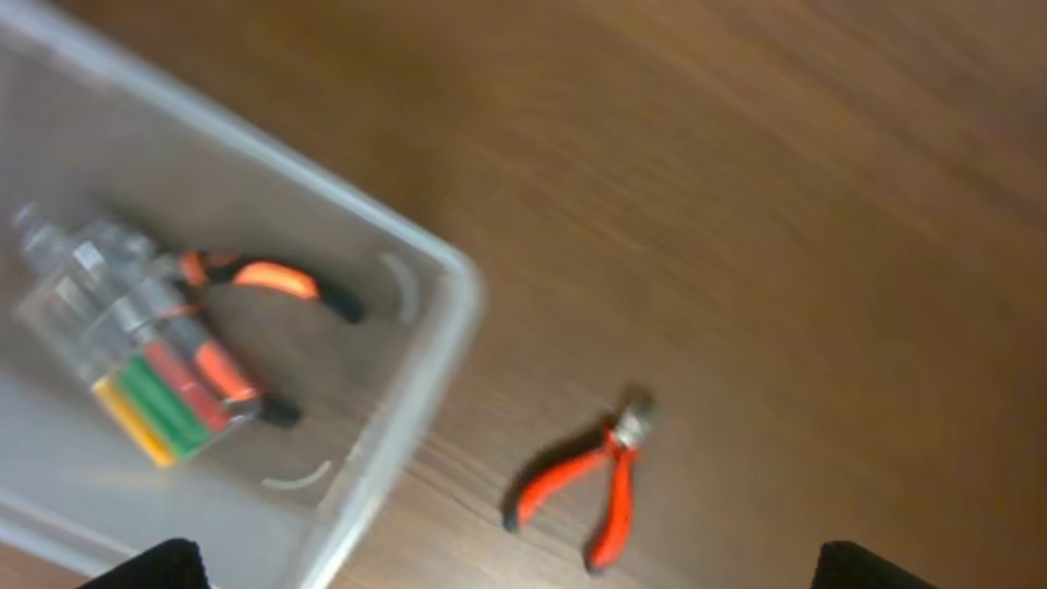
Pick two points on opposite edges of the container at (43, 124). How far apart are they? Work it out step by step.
Real size ≈ 26.7 cm
Edge pixels: (3, 542), (215, 105)
Apparent size = sqrt((215 - 3)^2 + (542 - 105)^2) = 486 px
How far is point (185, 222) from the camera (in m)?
0.33
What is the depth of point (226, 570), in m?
0.36
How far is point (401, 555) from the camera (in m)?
0.36
